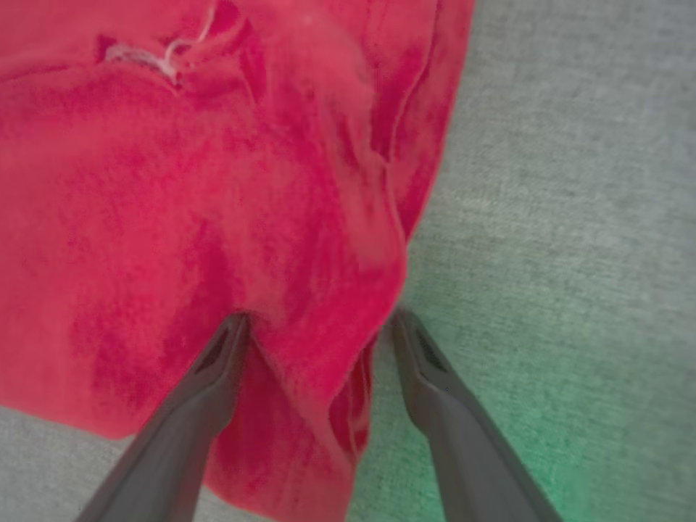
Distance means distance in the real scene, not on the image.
* **straight-line distance pixel (538, 154) to pixel (447, 90):** 2.7 cm
* **pixel (536, 148) depth value:** 9.0 cm
* **pixel (447, 90) depth from viewpoint:** 9.1 cm
* **camera-to-pixel (388, 98) distance:** 8.9 cm
* **distance from camera to pixel (261, 284):** 9.6 cm
* **pixel (560, 286) distance from viewpoint:** 8.9 cm
